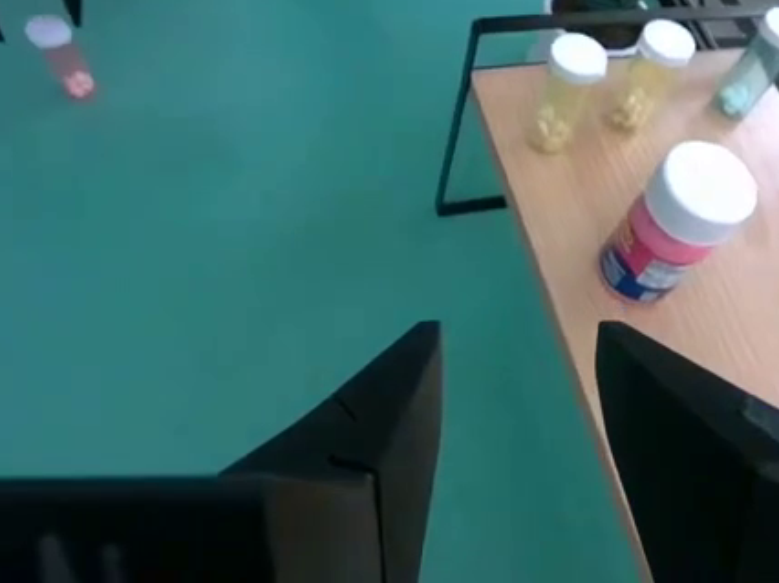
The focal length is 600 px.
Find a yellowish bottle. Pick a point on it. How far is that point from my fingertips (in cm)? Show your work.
Where the fingertips would meet: at (533, 356), depth: about 10.9 cm
Yellowish bottle: at (666, 52), depth: about 28.1 cm
Ahead = object depth - fingertip depth = 28.1 - 10.9 = 17.2 cm
Right of the fingertips: about 8.0 cm
Down from the fingertips: about -11.4 cm
Total distance = sqrt(ahead^2 + right^2 + down^2) = sqrt(17.2^2 + 8.0^2 + (-11.4)^2) = 22.1 cm
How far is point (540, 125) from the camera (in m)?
0.307
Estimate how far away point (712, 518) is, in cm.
6.9
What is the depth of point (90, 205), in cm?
41.7
